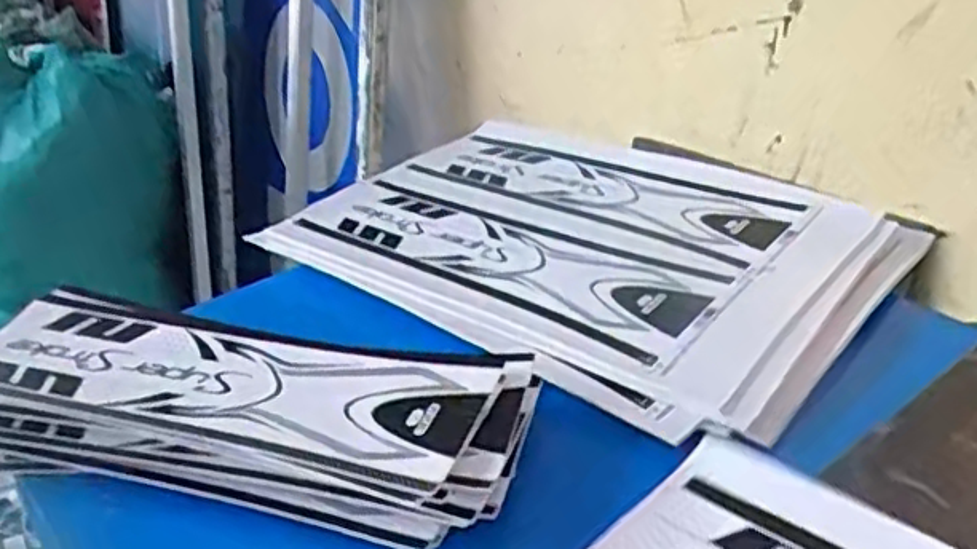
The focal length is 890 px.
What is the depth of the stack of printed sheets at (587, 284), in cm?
56.9
